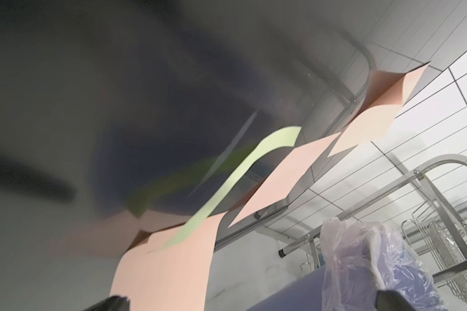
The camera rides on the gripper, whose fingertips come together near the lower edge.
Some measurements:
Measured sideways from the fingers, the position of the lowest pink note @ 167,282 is 36 mm left.
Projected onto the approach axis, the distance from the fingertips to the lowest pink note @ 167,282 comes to 47 mm.
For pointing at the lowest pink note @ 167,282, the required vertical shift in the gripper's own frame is down.
